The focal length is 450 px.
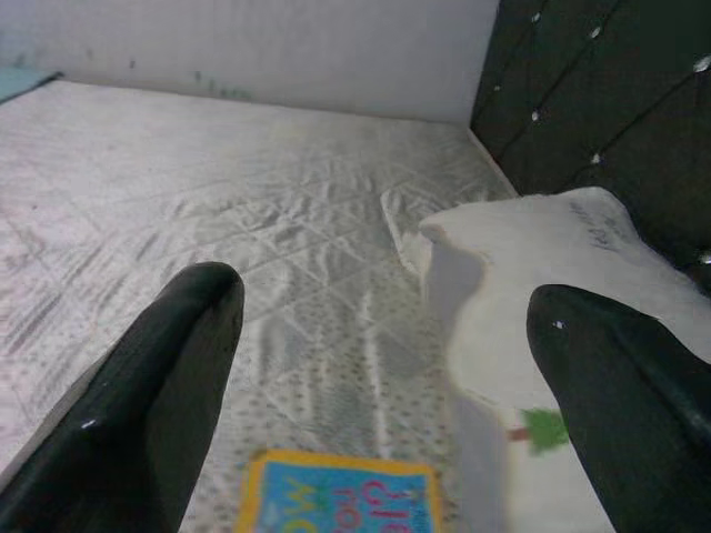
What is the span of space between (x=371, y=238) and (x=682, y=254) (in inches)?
17.52

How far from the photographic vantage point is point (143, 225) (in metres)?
0.73

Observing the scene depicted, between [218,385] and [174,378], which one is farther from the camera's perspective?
[218,385]

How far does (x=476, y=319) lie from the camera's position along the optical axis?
46.4 cm

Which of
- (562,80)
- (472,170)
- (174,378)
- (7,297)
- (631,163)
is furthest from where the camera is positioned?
(472,170)

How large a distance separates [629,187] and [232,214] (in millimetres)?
632

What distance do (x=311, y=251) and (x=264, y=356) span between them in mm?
238

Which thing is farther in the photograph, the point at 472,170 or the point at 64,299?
the point at 472,170

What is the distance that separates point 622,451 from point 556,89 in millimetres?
940

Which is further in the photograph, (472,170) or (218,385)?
(472,170)

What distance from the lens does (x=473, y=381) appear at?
0.42 meters

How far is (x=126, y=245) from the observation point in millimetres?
678

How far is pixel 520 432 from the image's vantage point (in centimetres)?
36.2

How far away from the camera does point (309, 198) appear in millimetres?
877

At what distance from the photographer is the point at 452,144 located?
1202 millimetres

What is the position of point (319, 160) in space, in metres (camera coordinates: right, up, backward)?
(-0.095, 0.238, -1.026)

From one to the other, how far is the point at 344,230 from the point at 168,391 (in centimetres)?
73.5

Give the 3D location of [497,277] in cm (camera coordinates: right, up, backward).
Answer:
(14.8, -1.3, -49.0)

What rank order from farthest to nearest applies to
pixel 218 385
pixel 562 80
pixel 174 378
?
pixel 562 80
pixel 218 385
pixel 174 378

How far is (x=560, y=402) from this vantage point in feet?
0.30

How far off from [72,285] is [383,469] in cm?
46.7

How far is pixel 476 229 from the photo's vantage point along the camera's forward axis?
58.1cm

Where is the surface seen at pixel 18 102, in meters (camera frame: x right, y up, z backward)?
(-0.848, 0.401, -1.106)
